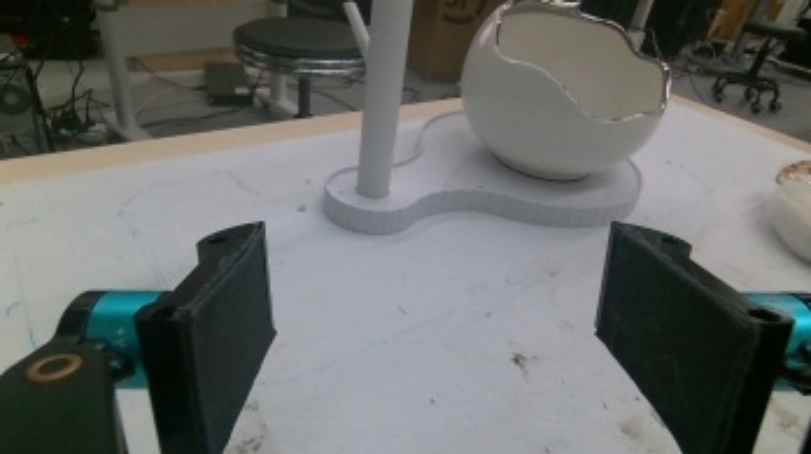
The breadth of the white bowl seen at (565, 94) is about 4.8in.
From the viewpoint of this photo, the white bowl seen at (565, 94) is 11.5in away.
